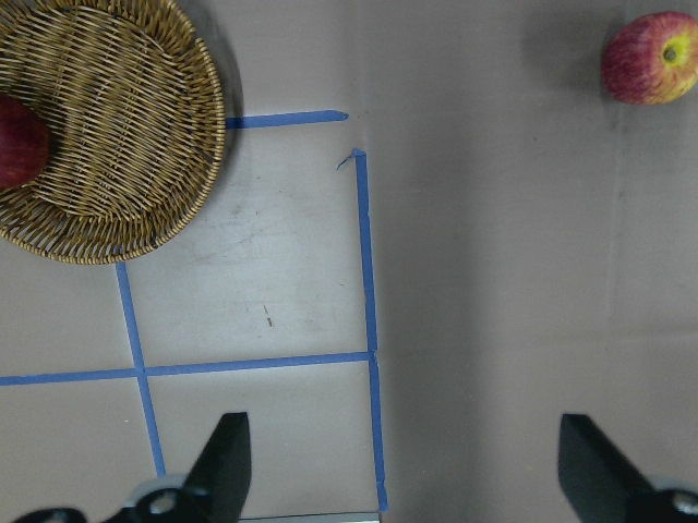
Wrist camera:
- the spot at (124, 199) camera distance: 46 centimetres
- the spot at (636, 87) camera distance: 40 centimetres
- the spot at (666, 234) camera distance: 49 centimetres
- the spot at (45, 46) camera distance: 43 centimetres
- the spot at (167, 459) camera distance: 54 centimetres
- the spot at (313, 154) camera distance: 46 centimetres
